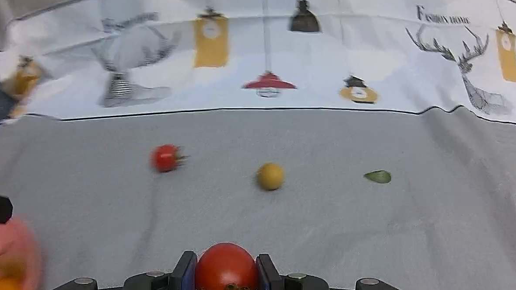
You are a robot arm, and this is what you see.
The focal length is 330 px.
the small green leaf @ 378,177 is the destination; in depth from the camera, the red tomato @ 227,272 goes farther
To reach the small green leaf @ 378,177, the red tomato @ 227,272 would have to move horizontally in the image, toward the right.
If the robot picked up the yellow fruit @ 270,176, it would carry it to the small green leaf @ 378,177 by moving it to the right in the frame.
the depth move for the small green leaf @ 378,177 to reach the white printed cloth @ 274,57, relative to the camera, is farther
Compared with the white printed cloth @ 274,57, the small green leaf @ 378,177 sits to the right in the photo.
Along the image's vertical axis, the small green leaf @ 378,177 is displaced from the white printed cloth @ 274,57 in this direction: down.
Toward the small green leaf @ 378,177, the red tomato @ 227,272 must move in the image in this vertical direction: up.
Camera depth of the yellow fruit @ 270,176 relative to the white printed cloth @ 274,57: closer.
